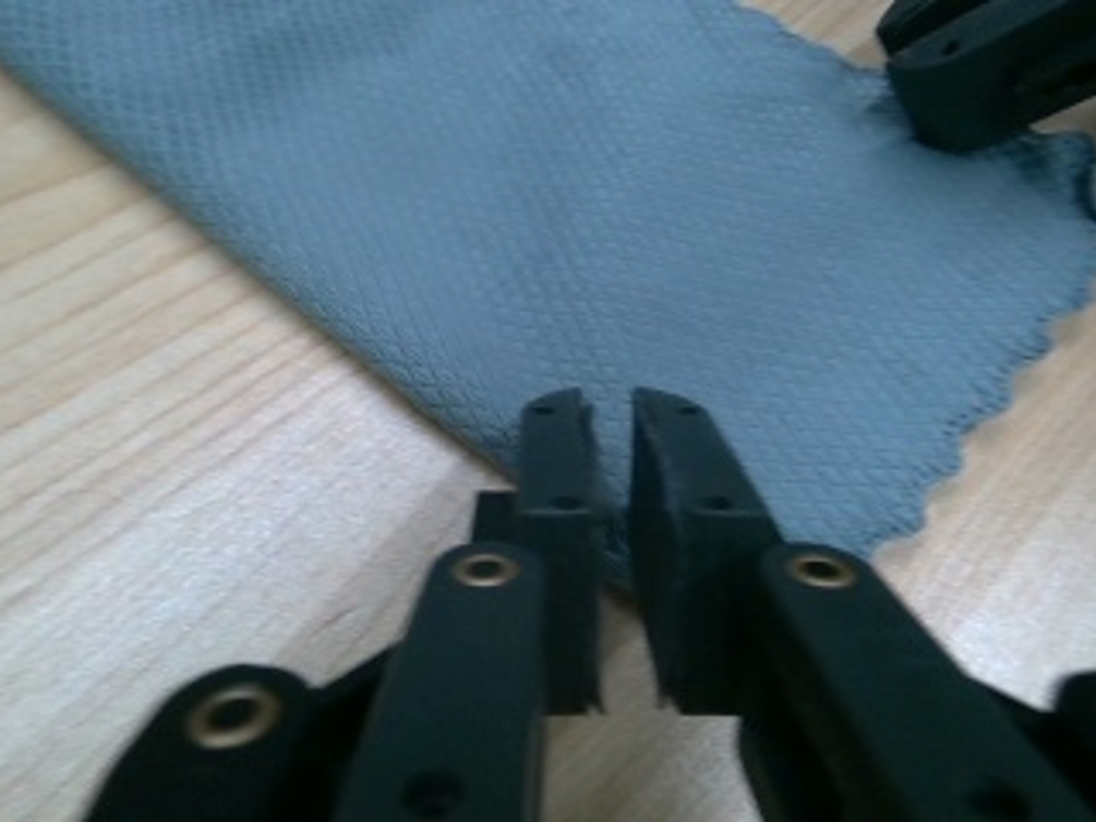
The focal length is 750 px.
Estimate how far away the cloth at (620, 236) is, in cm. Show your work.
Actual size ~ 19.5 cm
Endpoints: (1, 62), (1040, 354)
Size in pixels = sqrt((1040 - 1)**2 + (354 - 62)**2) = 1079 px
Distance = focal length * actual size / size in pixels = 750 * 19.5 / 1079 = 13.6 cm
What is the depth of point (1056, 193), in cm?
14.2
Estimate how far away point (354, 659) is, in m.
0.101
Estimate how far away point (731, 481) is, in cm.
7.7
